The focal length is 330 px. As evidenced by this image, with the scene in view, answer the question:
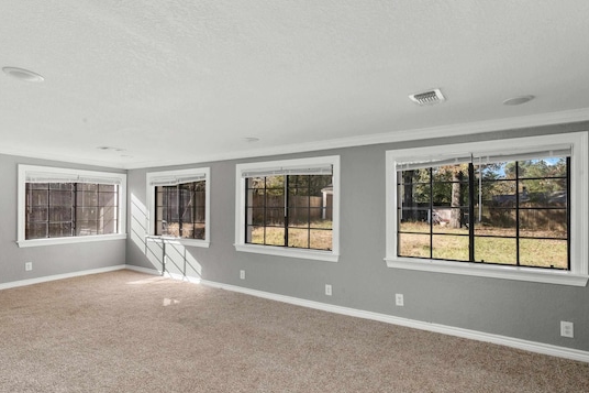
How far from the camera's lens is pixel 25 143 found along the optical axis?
4.65 meters

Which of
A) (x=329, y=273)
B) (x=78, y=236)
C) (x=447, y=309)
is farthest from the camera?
(x=78, y=236)

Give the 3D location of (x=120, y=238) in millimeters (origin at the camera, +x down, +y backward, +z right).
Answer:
(880, -6745, -3628)

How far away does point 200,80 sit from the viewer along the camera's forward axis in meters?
2.34

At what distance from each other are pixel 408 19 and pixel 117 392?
9.91 ft

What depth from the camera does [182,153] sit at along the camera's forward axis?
211 inches

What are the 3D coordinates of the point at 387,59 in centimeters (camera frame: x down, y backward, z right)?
(-82, -200, 56)

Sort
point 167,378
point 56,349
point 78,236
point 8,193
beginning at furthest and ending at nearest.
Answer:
point 78,236 > point 8,193 > point 56,349 > point 167,378

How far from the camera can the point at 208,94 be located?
260cm

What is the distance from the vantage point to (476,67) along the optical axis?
83.3 inches

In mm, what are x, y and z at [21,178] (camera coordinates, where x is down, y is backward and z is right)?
(-280, -5355, -4491)

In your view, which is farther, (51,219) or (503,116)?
(51,219)

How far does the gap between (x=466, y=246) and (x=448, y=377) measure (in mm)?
1723

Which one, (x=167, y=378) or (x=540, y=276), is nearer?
(x=167, y=378)

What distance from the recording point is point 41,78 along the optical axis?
2.28 metres

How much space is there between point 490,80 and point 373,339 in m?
2.59

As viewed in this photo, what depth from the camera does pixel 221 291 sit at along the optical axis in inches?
205

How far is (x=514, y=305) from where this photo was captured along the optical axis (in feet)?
10.6

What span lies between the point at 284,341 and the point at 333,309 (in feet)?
3.76

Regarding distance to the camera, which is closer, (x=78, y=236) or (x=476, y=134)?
(x=476, y=134)

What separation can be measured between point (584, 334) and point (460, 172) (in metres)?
1.87

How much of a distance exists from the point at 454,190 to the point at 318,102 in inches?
77.6

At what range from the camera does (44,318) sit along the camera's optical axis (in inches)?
151
